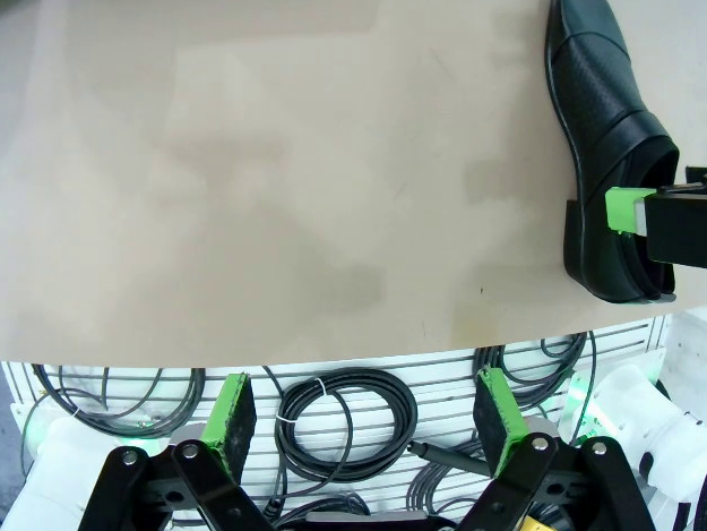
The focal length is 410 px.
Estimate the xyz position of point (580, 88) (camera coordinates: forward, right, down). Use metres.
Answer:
(0.247, 0.166, -0.129)

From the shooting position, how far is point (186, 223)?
269 millimetres

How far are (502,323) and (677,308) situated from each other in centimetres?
25.9

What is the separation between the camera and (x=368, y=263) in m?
0.298

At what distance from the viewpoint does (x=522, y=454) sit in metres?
0.092

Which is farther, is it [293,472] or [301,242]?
[293,472]

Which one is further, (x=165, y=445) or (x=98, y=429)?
(x=165, y=445)

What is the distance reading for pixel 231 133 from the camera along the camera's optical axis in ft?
0.847

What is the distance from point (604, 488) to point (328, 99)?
0.263m

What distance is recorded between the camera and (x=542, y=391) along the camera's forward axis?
0.529 meters

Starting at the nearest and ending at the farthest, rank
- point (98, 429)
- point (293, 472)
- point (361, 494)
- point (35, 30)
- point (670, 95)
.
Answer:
1. point (35, 30)
2. point (670, 95)
3. point (98, 429)
4. point (293, 472)
5. point (361, 494)

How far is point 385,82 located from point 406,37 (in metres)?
0.038

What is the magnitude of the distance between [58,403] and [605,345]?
78.4 centimetres

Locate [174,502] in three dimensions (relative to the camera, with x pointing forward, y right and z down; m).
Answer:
(0.092, -0.049, 0.065)

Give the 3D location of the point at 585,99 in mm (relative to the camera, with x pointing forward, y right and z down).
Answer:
(246, 168, -121)

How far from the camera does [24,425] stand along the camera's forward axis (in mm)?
420

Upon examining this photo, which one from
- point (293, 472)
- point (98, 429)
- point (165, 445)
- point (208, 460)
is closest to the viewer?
point (208, 460)

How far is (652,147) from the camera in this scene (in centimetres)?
21.2

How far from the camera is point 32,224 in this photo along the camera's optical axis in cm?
24.6

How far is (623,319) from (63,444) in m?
0.678

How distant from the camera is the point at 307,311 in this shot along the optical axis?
300mm

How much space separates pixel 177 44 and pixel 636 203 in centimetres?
30.8

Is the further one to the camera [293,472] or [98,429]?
[293,472]
